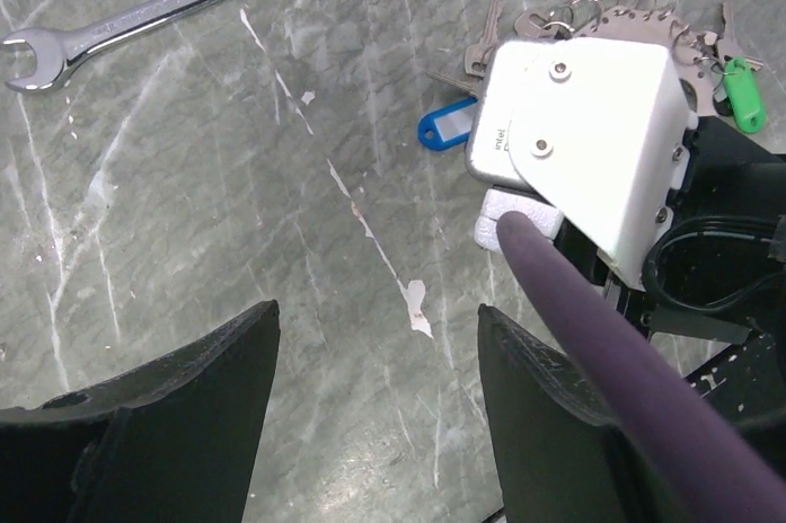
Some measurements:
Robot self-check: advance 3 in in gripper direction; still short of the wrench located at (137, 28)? Yep.
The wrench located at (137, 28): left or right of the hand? left
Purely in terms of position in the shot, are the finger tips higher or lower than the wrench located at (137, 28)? Lower.
